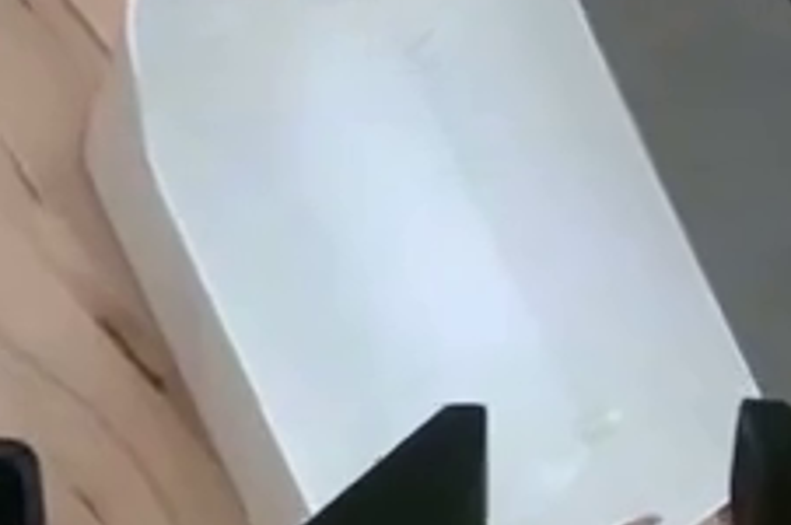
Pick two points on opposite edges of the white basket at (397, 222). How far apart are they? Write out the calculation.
True size ≈ 15.1 cm
Opposite edges: (185, 380), (649, 166)
Size in the image = √((649 - 185)² + (380 - 166)²) = 511 px
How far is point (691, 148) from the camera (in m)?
1.638
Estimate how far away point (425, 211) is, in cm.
39.7
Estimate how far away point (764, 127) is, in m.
1.736
